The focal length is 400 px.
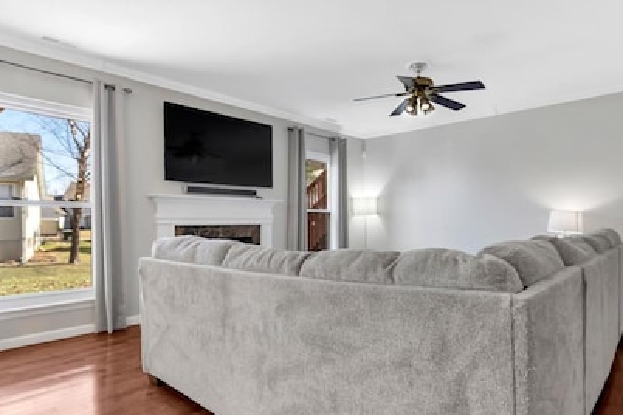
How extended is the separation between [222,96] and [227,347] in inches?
141

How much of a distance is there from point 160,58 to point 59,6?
0.90m

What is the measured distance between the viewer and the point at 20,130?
359 centimetres

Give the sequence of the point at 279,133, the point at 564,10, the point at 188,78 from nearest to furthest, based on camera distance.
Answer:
the point at 564,10
the point at 188,78
the point at 279,133

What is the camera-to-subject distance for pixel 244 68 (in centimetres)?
393

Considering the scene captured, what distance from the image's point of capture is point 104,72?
3.92m

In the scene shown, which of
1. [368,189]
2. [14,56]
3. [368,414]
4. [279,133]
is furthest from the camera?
[368,189]

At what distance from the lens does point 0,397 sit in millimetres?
2345

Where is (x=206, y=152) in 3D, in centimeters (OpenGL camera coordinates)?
(-112, 60, -457)

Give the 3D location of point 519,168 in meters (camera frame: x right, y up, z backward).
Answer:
(2.63, 0.49, -4.76)

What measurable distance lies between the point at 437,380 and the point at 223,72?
3.66 metres

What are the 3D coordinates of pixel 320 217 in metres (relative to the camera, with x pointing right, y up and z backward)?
(0.17, -0.17, -6.13)

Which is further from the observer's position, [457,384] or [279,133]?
[279,133]

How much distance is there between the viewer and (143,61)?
12.6 ft

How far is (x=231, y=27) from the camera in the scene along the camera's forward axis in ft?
10.3

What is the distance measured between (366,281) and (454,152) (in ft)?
15.2

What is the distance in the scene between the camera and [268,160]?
17.0ft

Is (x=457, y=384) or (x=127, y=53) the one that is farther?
(x=127, y=53)

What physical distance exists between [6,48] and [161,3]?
1484mm

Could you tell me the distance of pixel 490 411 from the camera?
3.18 feet

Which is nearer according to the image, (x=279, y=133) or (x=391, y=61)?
(x=391, y=61)

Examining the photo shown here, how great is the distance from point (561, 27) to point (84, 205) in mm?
4270

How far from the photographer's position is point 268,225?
16.8 feet
